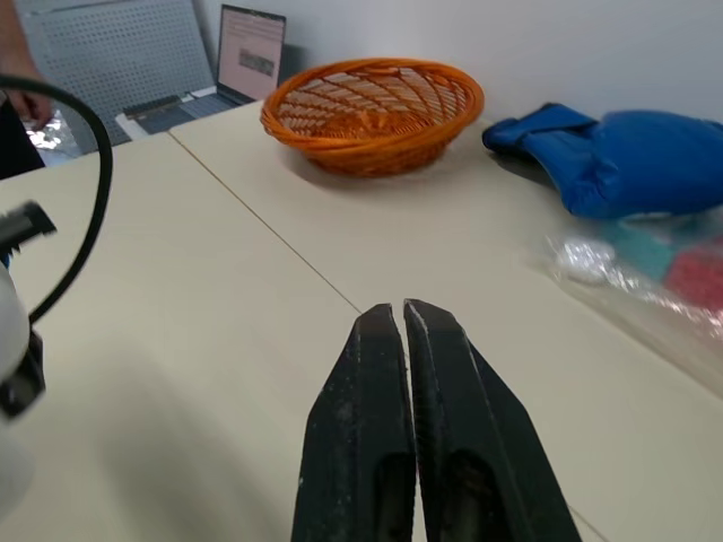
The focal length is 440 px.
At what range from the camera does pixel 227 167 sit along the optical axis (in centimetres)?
58.5

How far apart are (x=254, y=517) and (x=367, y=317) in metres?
0.236

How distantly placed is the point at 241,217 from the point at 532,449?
1.567 ft

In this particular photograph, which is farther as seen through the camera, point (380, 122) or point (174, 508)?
point (380, 122)

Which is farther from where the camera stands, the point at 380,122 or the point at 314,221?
the point at 380,122

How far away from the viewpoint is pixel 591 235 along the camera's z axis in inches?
15.58

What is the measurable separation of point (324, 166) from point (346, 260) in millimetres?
175

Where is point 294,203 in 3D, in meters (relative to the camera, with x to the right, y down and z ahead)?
(-0.080, -0.082, 0.516)

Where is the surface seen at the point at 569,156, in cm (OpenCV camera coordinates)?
(20.2, -11.5, 42.7)

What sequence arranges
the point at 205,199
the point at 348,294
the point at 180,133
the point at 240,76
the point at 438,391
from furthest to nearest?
the point at 240,76
the point at 180,133
the point at 205,199
the point at 348,294
the point at 438,391

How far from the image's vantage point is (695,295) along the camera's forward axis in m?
0.352

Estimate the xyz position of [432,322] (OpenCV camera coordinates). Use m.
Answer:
(0.013, 0.009, 0.081)

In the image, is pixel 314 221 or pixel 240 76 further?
pixel 240 76

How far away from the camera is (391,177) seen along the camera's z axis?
0.546 m

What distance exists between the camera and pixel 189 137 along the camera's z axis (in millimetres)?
661

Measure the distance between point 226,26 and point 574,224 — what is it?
3.325 ft

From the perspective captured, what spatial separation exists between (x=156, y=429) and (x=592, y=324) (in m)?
0.350

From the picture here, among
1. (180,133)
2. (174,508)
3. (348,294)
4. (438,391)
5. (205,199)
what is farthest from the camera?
(180,133)

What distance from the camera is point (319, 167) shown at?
0.571 m

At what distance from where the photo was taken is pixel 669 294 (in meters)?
0.360

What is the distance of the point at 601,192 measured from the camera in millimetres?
370

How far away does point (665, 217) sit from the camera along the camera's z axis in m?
0.395

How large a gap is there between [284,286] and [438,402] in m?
0.360
